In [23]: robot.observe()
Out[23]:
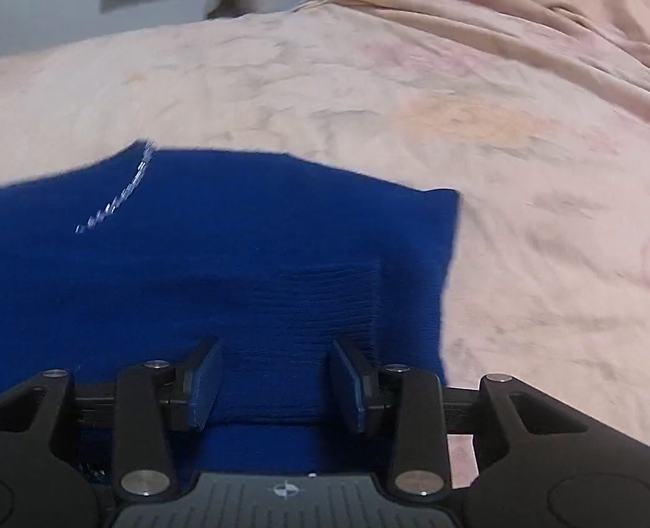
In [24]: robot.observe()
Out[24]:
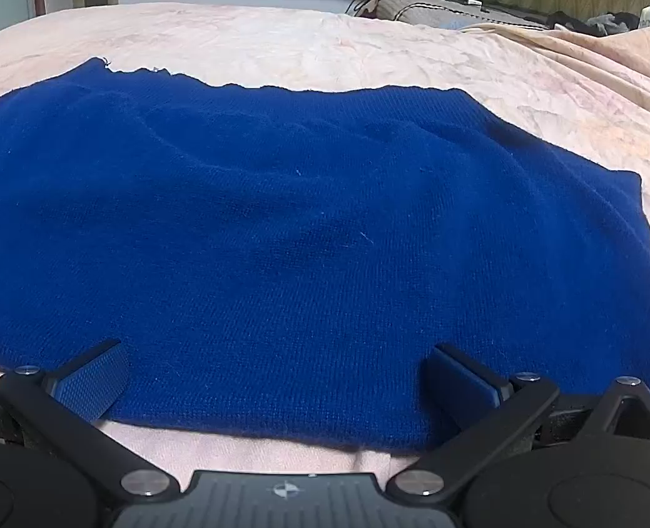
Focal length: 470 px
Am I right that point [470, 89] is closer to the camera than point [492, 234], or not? No
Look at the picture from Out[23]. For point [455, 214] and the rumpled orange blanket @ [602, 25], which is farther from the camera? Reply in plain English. It would be the rumpled orange blanket @ [602, 25].
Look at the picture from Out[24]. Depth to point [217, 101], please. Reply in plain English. It's 28.5 cm away.
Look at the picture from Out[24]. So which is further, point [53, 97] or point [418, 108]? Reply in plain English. It would be point [418, 108].
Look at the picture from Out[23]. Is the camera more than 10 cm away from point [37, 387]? No
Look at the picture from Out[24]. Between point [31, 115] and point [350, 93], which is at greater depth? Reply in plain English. Point [350, 93] is further away.
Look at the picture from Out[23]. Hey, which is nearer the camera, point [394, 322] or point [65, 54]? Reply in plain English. That would be point [394, 322].
